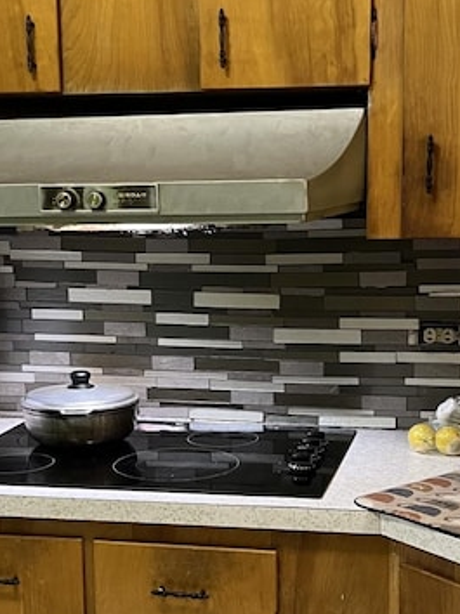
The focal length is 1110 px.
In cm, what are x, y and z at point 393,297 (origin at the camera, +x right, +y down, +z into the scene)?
(36, -2, 246)

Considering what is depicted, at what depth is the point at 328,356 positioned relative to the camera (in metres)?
2.51

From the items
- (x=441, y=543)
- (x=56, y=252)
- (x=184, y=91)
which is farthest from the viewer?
(x=56, y=252)

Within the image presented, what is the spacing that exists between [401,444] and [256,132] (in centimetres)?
75

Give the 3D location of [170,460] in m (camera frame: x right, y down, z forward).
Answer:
(-0.12, 0.32, 2.29)

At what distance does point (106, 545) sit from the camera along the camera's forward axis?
206 cm

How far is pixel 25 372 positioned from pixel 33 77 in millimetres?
751

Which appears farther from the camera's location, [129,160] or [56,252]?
[56,252]

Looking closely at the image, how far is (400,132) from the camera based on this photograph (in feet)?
6.98

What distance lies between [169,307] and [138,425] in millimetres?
284

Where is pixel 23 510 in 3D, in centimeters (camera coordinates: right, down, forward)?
(-38, 38, 207)

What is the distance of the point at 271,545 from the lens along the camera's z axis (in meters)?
1.99

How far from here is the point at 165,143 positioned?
211cm

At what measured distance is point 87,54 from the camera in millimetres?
2257

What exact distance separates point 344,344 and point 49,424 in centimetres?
68

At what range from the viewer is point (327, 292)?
8.19ft

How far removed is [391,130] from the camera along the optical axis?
83.9 inches

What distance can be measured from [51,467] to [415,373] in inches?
32.5

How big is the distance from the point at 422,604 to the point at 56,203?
3.20ft

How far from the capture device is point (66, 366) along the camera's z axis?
2.67 meters

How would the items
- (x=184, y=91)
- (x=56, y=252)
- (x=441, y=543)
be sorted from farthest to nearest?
1. (x=56, y=252)
2. (x=184, y=91)
3. (x=441, y=543)

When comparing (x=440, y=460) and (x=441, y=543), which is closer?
(x=441, y=543)

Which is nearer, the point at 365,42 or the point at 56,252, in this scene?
the point at 365,42
